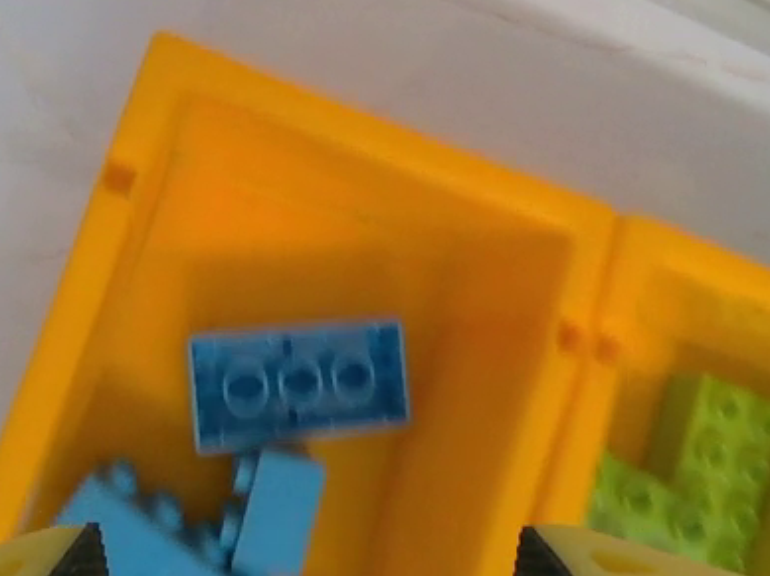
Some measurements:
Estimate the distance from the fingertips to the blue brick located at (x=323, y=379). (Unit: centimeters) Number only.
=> 13.6
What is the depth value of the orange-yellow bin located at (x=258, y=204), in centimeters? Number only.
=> 24.9
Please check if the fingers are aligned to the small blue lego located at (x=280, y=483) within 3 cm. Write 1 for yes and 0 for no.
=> 0
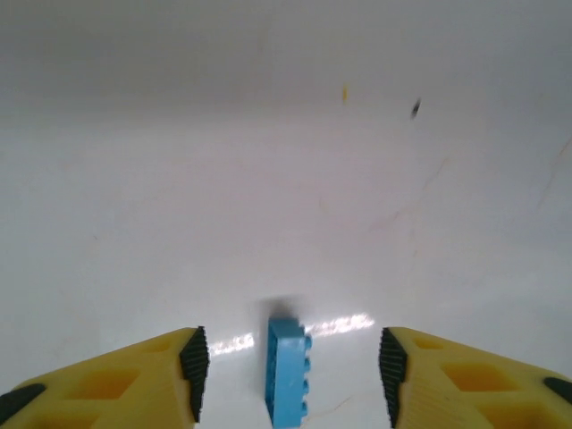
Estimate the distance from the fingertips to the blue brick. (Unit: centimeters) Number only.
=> 13.9
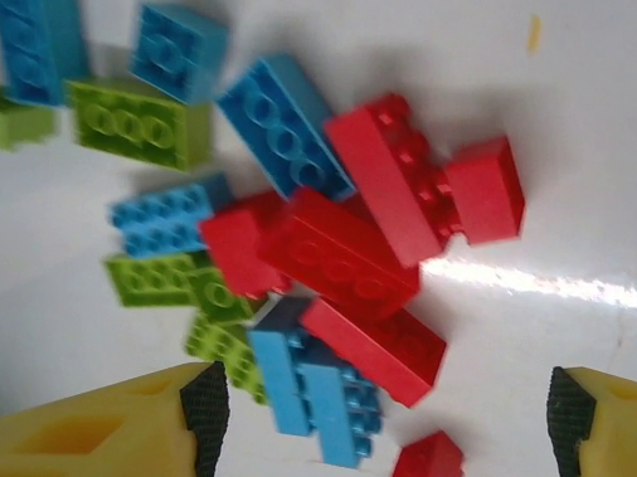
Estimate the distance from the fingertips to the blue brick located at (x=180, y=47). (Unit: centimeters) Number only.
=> 17.2
